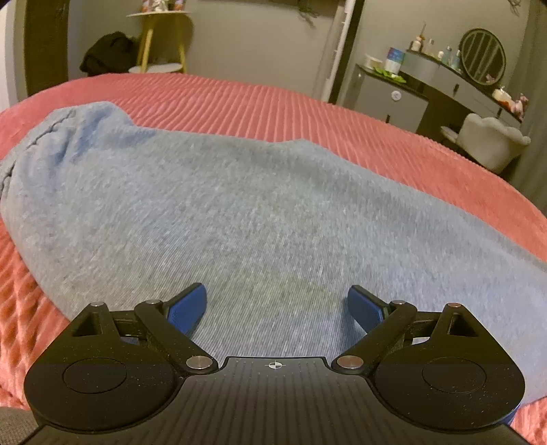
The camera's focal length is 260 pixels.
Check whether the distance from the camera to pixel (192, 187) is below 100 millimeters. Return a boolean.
false
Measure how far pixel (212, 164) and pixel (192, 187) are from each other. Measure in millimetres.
around 38 millimeters
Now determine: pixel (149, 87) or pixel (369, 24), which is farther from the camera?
pixel (369, 24)
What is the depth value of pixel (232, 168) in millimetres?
around 242 millimeters
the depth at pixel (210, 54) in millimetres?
around 1523 millimeters
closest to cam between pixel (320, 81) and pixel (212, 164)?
pixel (212, 164)
